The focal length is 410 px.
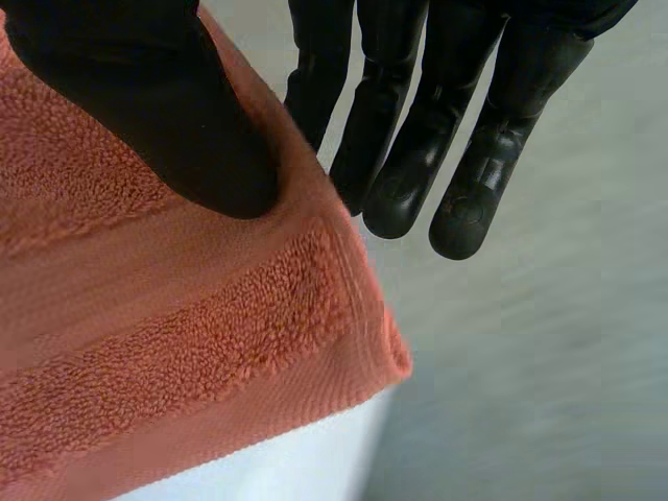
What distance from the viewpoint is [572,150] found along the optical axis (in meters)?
0.479

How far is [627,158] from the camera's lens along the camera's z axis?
46.3 cm

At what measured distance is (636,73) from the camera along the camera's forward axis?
43.8 cm

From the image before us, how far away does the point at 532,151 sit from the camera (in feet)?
1.611

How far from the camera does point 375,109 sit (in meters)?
0.132

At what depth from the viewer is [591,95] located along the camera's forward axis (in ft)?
1.502

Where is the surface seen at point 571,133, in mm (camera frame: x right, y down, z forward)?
(281, -133, 475)

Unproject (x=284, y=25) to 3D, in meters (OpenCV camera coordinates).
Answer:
(-0.063, -0.303, 0.560)

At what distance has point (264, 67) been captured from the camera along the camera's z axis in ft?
1.942

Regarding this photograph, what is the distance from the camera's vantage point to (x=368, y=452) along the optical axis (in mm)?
448

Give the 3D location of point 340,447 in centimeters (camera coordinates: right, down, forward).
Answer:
(1.0, 19.6, 40.1)

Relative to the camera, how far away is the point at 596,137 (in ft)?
1.534
